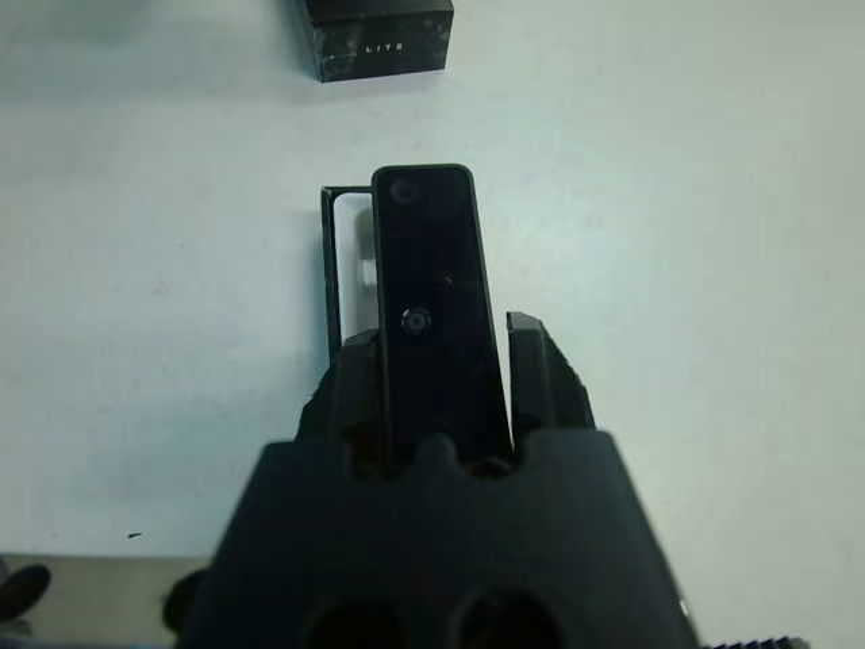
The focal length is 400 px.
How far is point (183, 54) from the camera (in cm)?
15.3
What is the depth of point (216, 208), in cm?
14.1
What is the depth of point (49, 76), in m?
0.143
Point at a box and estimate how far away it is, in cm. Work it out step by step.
Pixel: (358, 39)
Edge pixels: (308, 41), (448, 41)
Apparent span = 448 − 308 = 140 px
Actual span ≈ 5.3 cm
Depth = focal length × actual span / apparent span = 400 × 5.3 / 140 = 15.1 cm
